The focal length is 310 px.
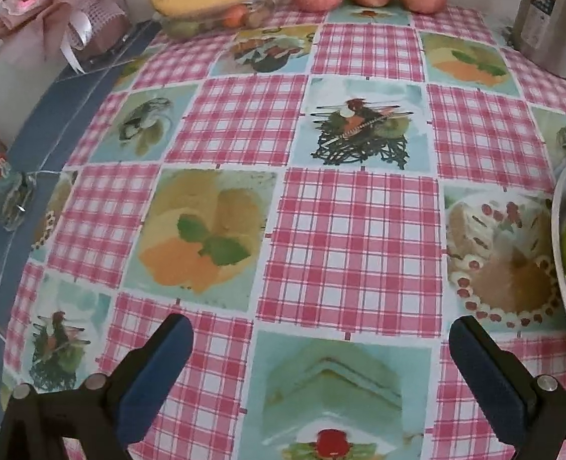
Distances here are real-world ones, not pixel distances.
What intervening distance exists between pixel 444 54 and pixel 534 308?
289 mm

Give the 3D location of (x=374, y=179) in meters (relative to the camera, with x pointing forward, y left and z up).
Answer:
(0.227, -0.069, 0.039)

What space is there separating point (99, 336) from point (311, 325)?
0.17 m

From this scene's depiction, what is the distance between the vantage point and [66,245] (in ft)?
0.85

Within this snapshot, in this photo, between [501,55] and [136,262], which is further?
[501,55]

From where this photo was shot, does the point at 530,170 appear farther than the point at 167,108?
No

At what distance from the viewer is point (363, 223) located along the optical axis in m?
0.21

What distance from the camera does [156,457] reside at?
0.524ft

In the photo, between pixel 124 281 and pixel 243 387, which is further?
pixel 124 281

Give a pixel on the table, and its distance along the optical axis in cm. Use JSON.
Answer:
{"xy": [354, 234], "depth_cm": 21.2}

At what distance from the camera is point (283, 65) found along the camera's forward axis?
1.007 ft

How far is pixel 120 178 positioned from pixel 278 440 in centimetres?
26.7

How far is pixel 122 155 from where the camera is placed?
293 millimetres

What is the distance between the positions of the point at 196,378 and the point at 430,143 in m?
0.26

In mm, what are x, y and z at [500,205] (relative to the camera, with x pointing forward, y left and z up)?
(197, -169, 19)

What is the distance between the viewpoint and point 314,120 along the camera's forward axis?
0.26 m

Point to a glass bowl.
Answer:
(197,21)

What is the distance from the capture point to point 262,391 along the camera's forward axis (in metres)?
0.17

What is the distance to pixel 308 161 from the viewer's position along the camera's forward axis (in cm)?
24.5
